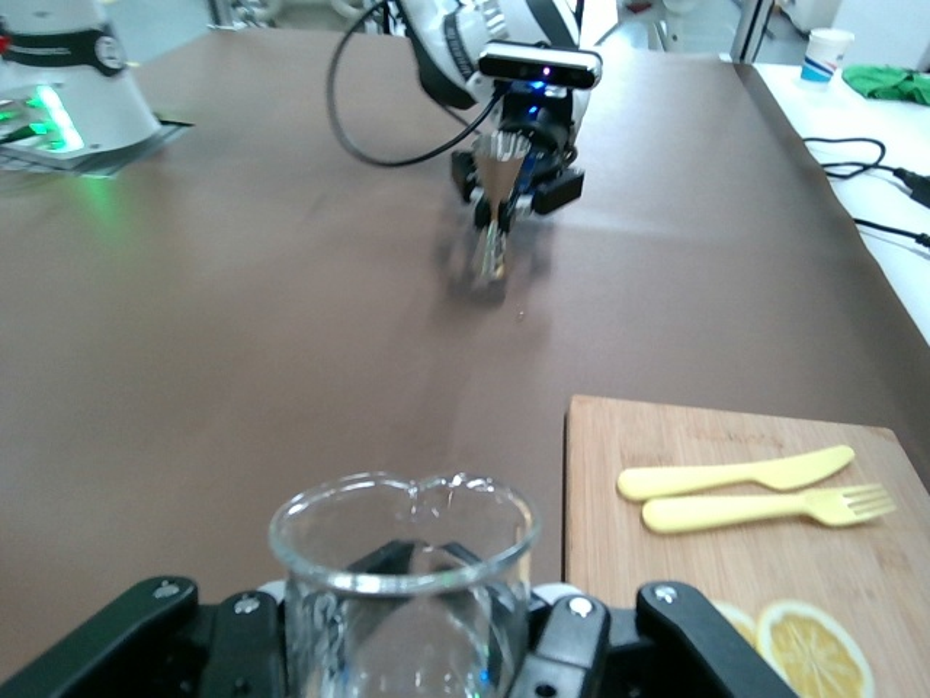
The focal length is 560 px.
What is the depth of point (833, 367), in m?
0.487
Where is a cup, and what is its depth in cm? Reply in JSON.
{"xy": [409, 582], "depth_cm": 10.5}
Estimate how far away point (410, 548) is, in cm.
13.4
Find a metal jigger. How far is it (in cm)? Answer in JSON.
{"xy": [499, 151], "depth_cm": 46.2}
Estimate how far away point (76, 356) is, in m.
0.479
